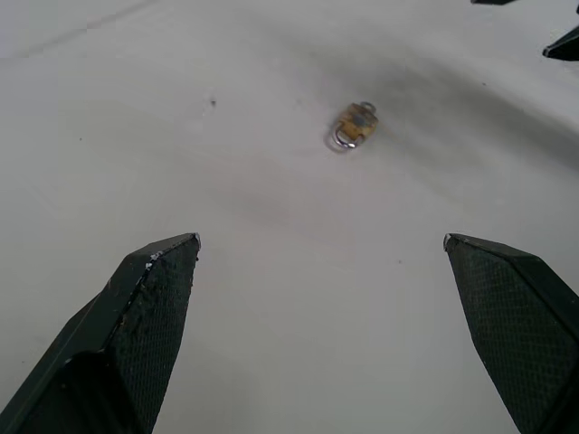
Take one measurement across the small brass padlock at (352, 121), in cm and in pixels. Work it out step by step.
Actual size ~ 2.4 cm
Endpoints: (343, 113), (368, 137)
Apparent size = sqrt((368 - 343)**2 + (137 - 113)**2) = 35 px
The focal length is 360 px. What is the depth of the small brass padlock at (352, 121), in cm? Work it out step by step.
Distance from the camera = focal length * actual size / apparent size = 360 * 2.4 / 35 = 24.7 cm
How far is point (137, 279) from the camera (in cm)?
6.7
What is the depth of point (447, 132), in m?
0.267
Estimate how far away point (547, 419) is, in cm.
6.2
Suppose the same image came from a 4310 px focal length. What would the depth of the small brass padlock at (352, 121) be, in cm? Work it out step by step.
Distance from the camera = focal length * actual size / apparent size = 4310 * 2.4 / 35 = 295.5 cm
